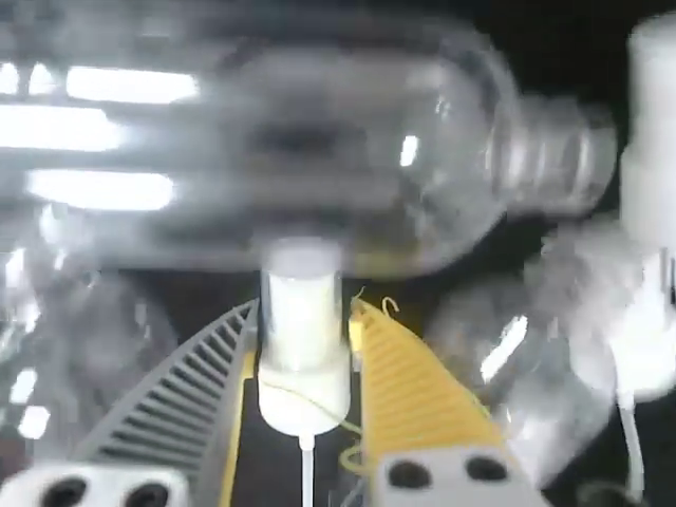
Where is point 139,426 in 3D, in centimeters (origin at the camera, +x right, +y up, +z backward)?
(-3.3, -3.2, -8.6)

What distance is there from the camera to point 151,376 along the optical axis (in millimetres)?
97

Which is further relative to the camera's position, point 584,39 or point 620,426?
point 620,426

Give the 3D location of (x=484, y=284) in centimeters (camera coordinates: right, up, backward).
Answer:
(3.8, -0.9, -11.6)

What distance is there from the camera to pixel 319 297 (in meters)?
0.106

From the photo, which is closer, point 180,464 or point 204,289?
point 180,464

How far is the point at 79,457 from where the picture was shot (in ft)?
0.253

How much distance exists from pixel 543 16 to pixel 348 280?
6.4 centimetres

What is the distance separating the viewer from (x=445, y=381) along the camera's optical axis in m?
0.101

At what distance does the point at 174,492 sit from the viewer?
7.2 centimetres

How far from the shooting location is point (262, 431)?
145 millimetres

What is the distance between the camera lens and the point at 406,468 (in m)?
0.079

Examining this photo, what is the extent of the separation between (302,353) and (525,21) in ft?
0.264

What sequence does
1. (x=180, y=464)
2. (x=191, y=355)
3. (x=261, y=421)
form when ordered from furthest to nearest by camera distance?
(x=261, y=421)
(x=191, y=355)
(x=180, y=464)

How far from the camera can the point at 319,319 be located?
0.109m

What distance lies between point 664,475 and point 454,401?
0.119m

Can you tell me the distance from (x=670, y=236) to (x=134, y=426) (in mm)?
98

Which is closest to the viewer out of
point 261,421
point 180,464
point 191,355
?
point 180,464

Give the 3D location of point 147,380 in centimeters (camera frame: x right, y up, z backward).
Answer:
(-3.5, -2.6, -9.5)

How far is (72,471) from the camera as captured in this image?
0.073 m

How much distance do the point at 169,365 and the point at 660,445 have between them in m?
0.152
